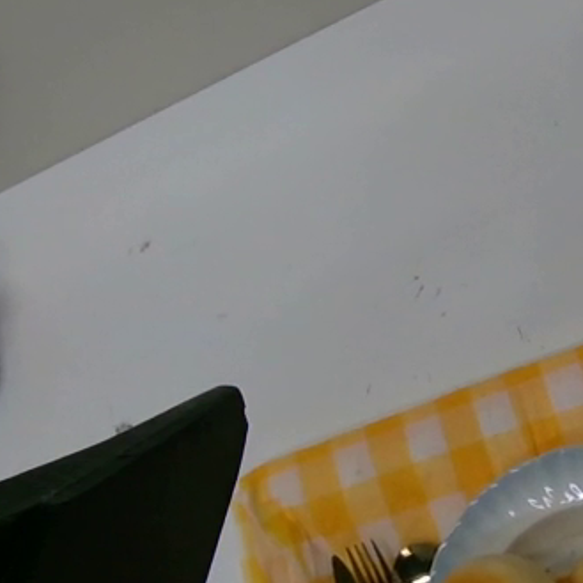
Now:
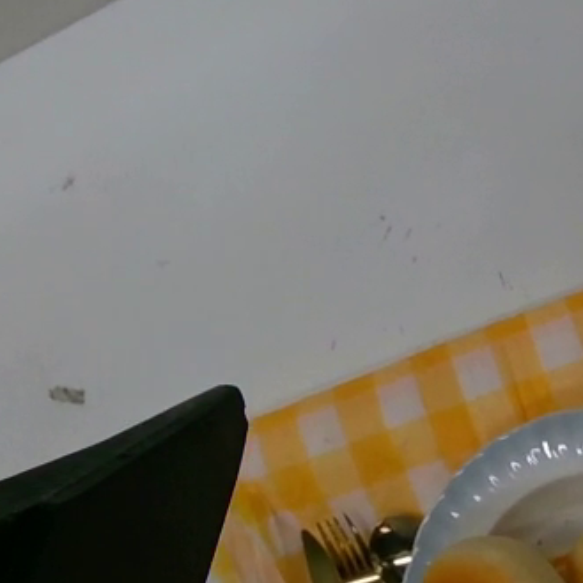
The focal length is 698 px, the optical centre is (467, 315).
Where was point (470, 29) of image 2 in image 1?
[498, 116]
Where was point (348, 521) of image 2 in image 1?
[374, 547]
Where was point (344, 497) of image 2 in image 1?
[372, 524]
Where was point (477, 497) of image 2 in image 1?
[491, 523]
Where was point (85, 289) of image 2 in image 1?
[153, 337]
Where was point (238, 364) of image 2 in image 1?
[283, 405]
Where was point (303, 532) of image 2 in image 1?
[334, 558]
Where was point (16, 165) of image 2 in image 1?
[101, 230]
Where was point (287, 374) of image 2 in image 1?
[326, 415]
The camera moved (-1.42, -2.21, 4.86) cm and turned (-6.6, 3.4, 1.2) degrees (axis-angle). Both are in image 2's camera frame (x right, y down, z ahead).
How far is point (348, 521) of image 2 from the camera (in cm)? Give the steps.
In image 1: (374, 547)
Lens distortion: small
Corrected for the turn = (374, 547) rotated by (6.6, -3.4, -1.2) degrees = (339, 465)
Shift in y = 465 − 521 = -56 px
Pixels from centre = 465 − 315 = 150 px
Depth = (focal length × move down − pixels from centre × move ahead) ÷ shift = (698 × (-2.21) − 150 × 4.86) ÷ (-56) = (-1542.58 − 729) ÷ (-56) = -2271.58 ÷ (-56) = 40.6 cm
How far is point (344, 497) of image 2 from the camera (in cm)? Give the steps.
In image 1: (372, 524)
Lens distortion: small
Corrected for the turn = (372, 524) rotated by (6.6, -3.4, -1.2) degrees = (336, 443)
Shift in y = 443 − 497 = -54 px
Pixels from centre = 443 − 315 = 128 px
Depth = (focal length × move down − pixels from centre × move ahead) ÷ shift = (698 × (-2.21) − 128 × 4.86) ÷ (-54) = (-1542.58 − 622.08) ÷ (-54) = -2164.66 ÷ (-54) = 40.1 cm
